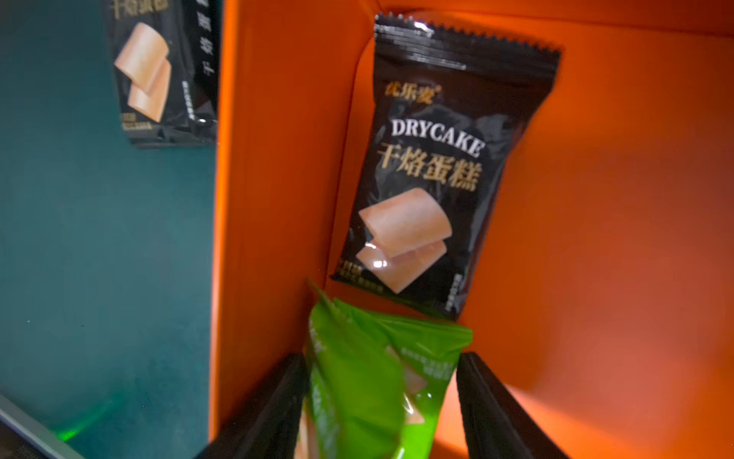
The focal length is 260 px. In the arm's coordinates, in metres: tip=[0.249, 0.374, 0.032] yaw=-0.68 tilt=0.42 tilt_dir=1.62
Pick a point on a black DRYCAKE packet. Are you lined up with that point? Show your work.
Black DRYCAKE packet: at (428, 178)
Spot straight below the gripper: (371, 373)
Error right in the image ≈ 0.018 m
Error up in the image ≈ 0.067 m
Image right, in the arm's axes = (cos(yaw), sin(yaw)) = (cos(-0.68), sin(-0.68)) = (0.778, -0.629)
Image up, in the arm's axes = (-sin(yaw), cos(yaw)) = (0.629, 0.778)
Move = error right × image right + error up × image up = 0.018 × (0.778, -0.629) + 0.067 × (0.629, 0.778) = (0.056, 0.041) m
Target = tip + move = (0.249, 0.374) + (0.056, 0.041) = (0.305, 0.415) m
Length of the move = √(0.056² + 0.041²) = 0.069 m
Lined up (within 0.02 m)? 0.069 ≥ 0.02, so no
